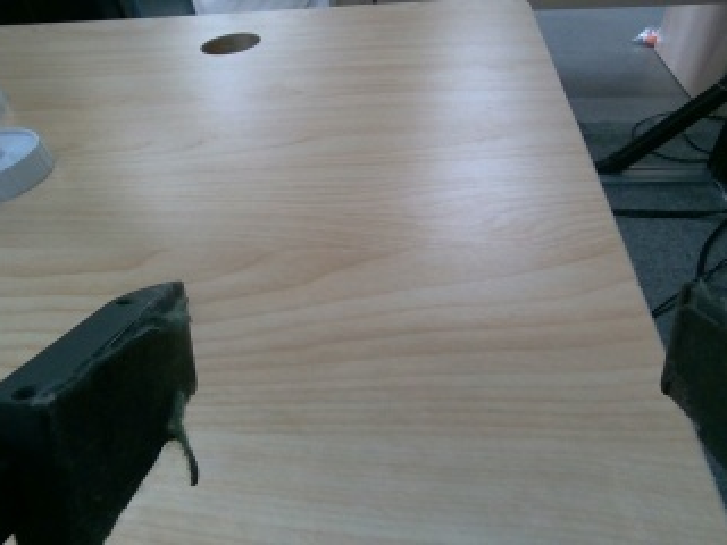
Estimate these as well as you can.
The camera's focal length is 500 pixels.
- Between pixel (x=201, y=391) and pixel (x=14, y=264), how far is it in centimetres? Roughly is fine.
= 13
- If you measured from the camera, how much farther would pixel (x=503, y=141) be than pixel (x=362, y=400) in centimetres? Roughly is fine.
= 10
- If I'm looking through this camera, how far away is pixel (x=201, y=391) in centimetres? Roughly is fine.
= 17
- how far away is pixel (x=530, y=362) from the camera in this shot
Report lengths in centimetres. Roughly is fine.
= 16
